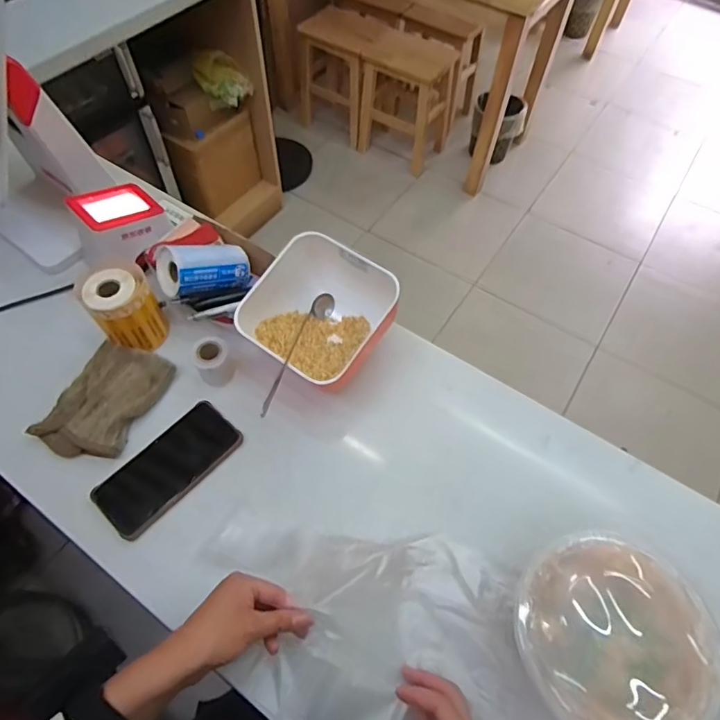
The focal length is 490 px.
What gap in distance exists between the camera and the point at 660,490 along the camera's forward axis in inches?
23.40

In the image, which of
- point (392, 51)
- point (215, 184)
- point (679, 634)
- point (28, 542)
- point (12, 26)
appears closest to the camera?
point (679, 634)

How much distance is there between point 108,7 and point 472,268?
1.46 m

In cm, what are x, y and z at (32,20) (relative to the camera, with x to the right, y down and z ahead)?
(-80.8, -83.7, 120.6)

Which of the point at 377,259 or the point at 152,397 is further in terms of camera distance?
the point at 377,259

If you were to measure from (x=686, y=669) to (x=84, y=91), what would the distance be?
5.803ft

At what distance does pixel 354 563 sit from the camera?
1.683 feet

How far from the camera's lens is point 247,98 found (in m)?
1.71

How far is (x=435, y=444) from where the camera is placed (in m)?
0.60

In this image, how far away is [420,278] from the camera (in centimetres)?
196.3

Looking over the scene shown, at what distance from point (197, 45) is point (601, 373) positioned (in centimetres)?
181.4

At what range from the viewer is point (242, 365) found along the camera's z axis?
0.66 meters

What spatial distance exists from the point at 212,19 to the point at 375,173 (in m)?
0.98

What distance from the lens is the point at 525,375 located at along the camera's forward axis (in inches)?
70.58

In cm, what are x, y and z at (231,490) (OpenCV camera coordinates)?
(-15.2, 15.4, 57.8)

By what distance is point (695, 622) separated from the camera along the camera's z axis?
1.393 feet

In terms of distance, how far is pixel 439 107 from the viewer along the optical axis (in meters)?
2.19

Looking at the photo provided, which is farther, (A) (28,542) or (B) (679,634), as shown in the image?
(A) (28,542)

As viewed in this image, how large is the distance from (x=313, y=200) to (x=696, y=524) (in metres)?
1.98

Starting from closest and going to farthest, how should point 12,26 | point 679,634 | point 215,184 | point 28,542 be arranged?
point 679,634 < point 12,26 < point 28,542 < point 215,184

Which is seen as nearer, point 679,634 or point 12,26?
point 679,634

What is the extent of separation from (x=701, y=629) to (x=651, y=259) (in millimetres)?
2108

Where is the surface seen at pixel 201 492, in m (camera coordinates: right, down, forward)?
(-0.186, 0.155, 0.574)
